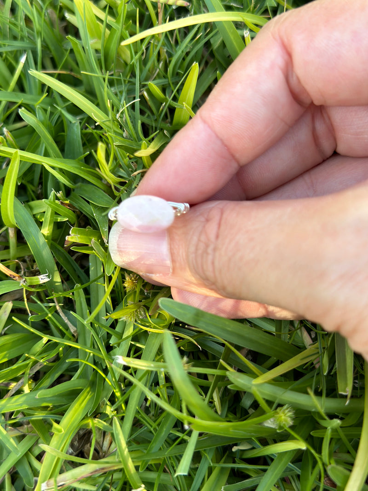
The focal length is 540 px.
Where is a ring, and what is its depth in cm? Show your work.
Position in the image: (146, 213)
Opposite edges: (108, 215), (189, 209)
Span in the image = sqrt((189 - 108)**2 + (215 - 209)**2) = 81 px
True span ~ 2.0 cm
Depth = focal length * true span / span in the image = 540 * 2.0 / 81 = 13.3 cm
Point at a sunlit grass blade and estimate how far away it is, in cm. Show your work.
Position in the image: (196, 21)
Opposite edges: (120, 43), (263, 17)
Span in the image = sqrt((263 - 120)**2 + (43 - 17)**2) = 145 px
True span ~ 4.1 cm
Depth = focal length * true span / span in the image = 540 * 4.1 / 145 = 15.3 cm
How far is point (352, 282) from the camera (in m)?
0.11
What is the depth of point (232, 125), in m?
0.14
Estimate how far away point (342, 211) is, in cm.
11.3
